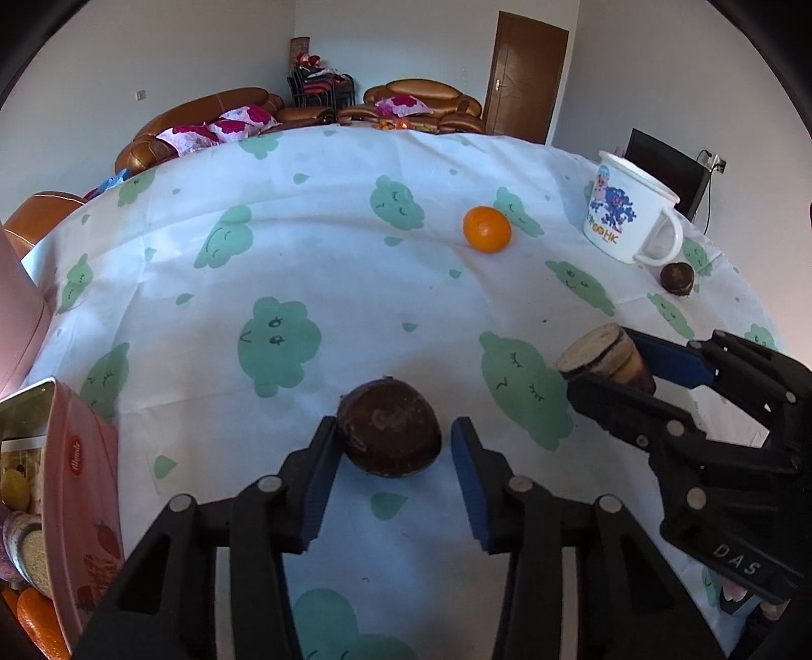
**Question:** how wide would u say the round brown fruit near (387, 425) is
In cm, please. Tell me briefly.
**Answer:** Roughly 3.5 centimeters.

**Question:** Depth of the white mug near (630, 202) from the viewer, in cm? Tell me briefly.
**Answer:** The depth is 20.6 centimeters.

